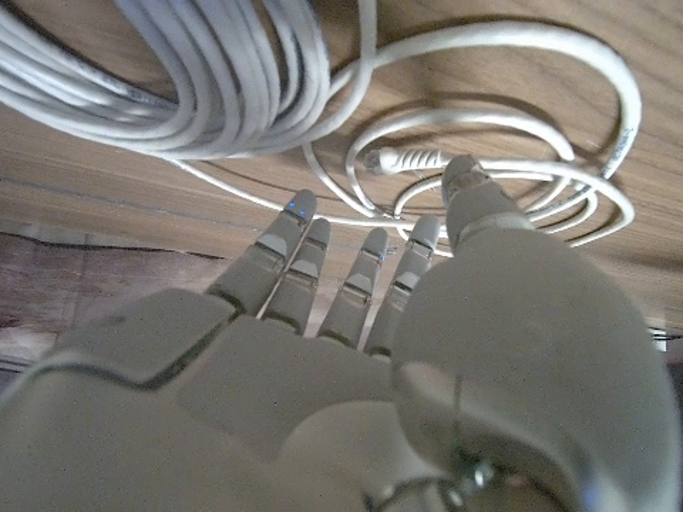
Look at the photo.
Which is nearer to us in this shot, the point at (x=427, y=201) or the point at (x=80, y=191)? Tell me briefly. The closer one is the point at (x=427, y=201).
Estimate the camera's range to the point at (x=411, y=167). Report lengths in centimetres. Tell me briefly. Approximately 15.9 centimetres.
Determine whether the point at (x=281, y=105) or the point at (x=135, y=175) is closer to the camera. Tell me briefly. The closer one is the point at (x=281, y=105).
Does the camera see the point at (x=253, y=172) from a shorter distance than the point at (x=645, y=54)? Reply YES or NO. NO
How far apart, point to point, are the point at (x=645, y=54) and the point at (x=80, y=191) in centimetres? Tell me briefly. Close to 42.8 centimetres.
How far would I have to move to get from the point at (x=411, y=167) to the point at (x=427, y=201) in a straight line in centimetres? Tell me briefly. My estimate is 7.4 centimetres.
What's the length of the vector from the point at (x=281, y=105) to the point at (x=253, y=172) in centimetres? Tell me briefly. Somewhere around 9.4 centimetres.
